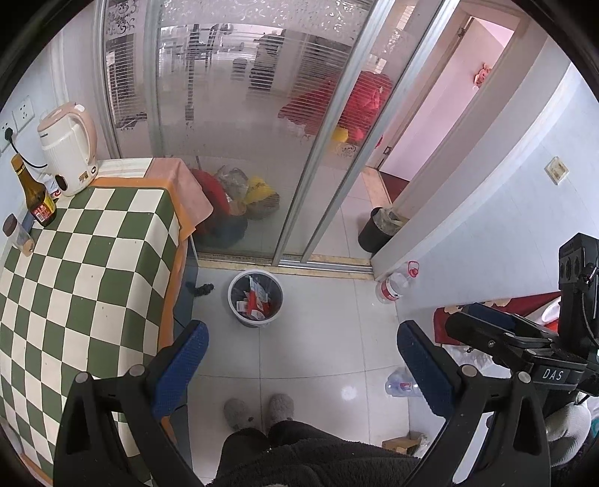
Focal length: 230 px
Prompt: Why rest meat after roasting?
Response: To keep its juices in

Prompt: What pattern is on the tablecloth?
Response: Checkered

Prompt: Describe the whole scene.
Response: A wide-angle view looks down into a room with a pale tiled floor and a sliding glass door. A table with a checked cover stands on the left, holding a kettle and bottles, and a bin sits on the floor near the door. Black gripper arms with blue pads reach in from the bottom, and a person's feet are visible between them.

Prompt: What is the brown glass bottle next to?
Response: The brown glass bottle is next to the white kettle on the table.

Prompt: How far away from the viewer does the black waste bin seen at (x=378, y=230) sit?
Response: 1406 mm

